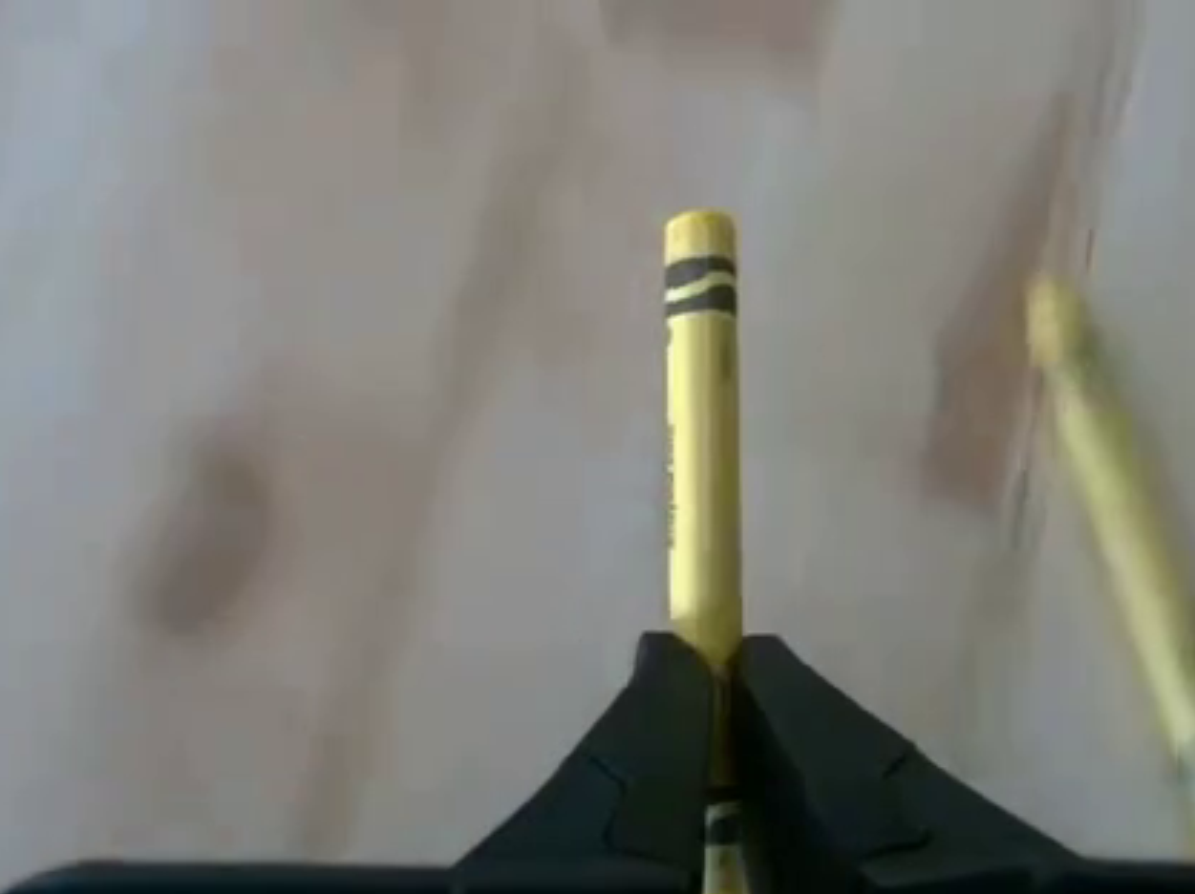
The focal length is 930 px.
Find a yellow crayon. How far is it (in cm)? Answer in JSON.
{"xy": [1147, 577], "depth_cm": 13.4}
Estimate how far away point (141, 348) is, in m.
0.142
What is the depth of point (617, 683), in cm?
13.2
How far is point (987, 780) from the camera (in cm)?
12.9
